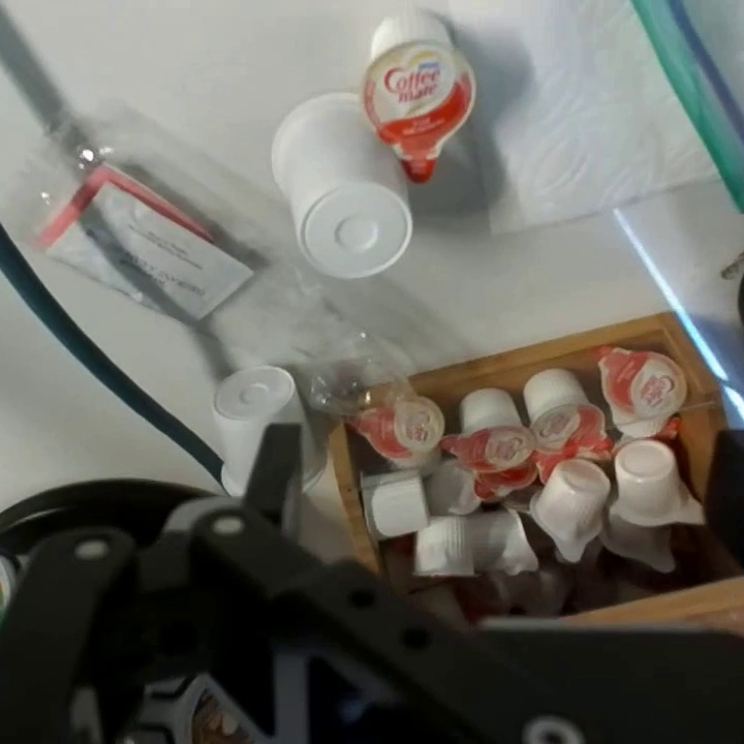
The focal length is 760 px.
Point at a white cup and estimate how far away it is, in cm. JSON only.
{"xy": [339, 177], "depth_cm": 23.2}
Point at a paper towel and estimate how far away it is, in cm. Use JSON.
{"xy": [587, 137], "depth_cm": 27.5}
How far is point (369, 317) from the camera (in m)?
0.329
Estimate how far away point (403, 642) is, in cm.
8.4
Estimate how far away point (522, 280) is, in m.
0.326
